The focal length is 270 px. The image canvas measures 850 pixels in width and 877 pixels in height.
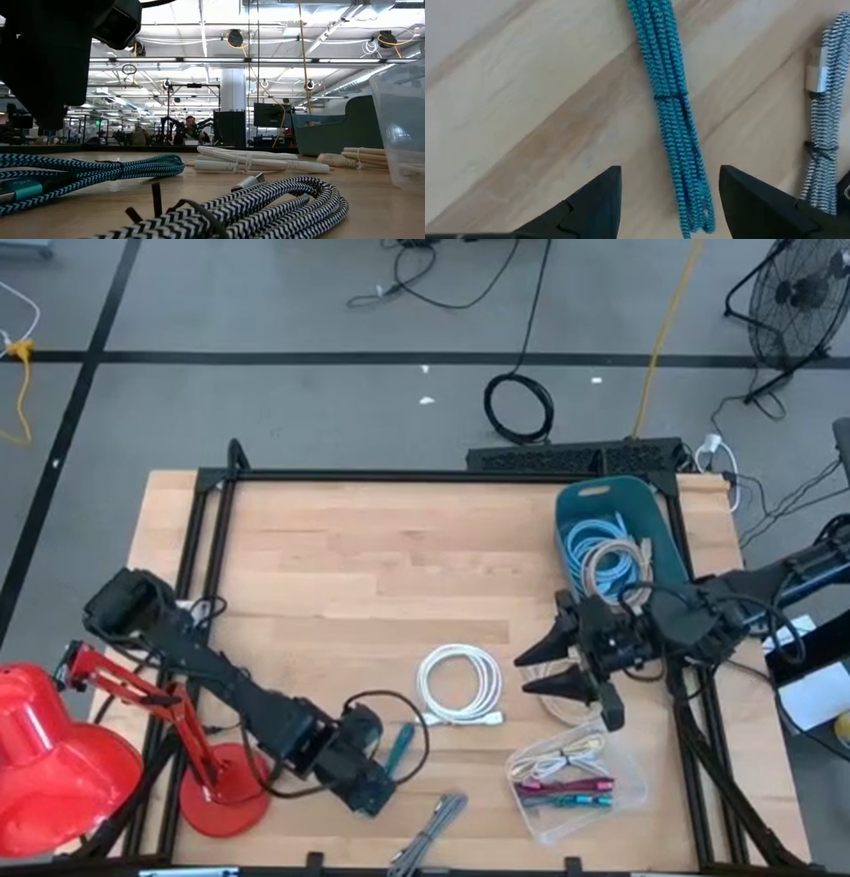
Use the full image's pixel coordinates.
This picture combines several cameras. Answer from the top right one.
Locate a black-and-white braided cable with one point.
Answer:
[824, 141]

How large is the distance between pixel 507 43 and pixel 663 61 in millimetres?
71

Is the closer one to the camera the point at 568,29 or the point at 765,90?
the point at 568,29

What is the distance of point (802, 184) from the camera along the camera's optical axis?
19.1 centimetres

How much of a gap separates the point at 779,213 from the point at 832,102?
14.4 cm

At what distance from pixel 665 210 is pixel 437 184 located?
0.115 meters

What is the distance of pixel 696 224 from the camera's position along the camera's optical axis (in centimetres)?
14.5

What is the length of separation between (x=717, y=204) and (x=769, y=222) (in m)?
0.105

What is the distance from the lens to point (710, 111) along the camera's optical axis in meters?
0.159

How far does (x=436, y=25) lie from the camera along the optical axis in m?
0.113

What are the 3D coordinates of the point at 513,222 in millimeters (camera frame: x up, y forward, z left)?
(-51, 134, 61)

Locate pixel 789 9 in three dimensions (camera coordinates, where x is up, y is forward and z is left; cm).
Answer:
(6.7, 16.6, -9.3)

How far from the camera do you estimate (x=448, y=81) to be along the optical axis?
4.62 inches

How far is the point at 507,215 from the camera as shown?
0.435 feet

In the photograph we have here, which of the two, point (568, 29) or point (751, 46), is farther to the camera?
point (751, 46)

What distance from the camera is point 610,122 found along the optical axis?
0.141m

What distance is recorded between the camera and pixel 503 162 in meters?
0.129

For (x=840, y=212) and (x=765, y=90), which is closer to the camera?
(x=765, y=90)
